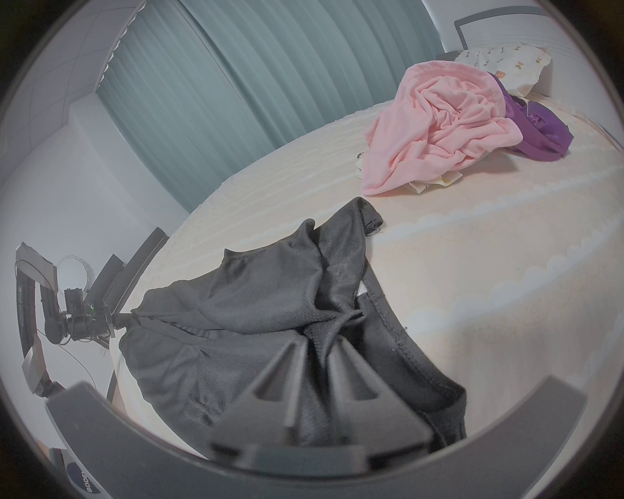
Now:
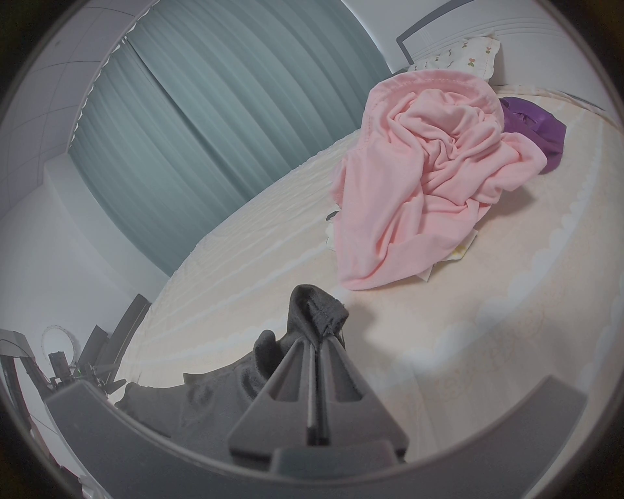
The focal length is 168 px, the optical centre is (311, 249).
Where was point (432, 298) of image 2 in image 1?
[421, 203]
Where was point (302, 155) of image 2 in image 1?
[339, 112]
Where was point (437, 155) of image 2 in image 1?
[442, 120]
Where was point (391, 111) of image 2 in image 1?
[419, 86]
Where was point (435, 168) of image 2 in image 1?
[440, 128]
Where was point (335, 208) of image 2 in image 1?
[365, 149]
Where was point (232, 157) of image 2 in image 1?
[268, 103]
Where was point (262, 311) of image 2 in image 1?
[297, 212]
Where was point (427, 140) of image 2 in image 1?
[438, 110]
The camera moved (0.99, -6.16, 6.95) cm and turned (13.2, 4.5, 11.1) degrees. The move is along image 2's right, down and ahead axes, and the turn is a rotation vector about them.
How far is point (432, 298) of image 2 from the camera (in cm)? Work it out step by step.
In image 1: (421, 203)
Lens distortion: too large to triangulate
Depth ≈ 9.3 cm
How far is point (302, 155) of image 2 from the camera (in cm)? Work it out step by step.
In image 1: (339, 112)
Lens distortion: too large to triangulate
Depth ≈ 123.0 cm
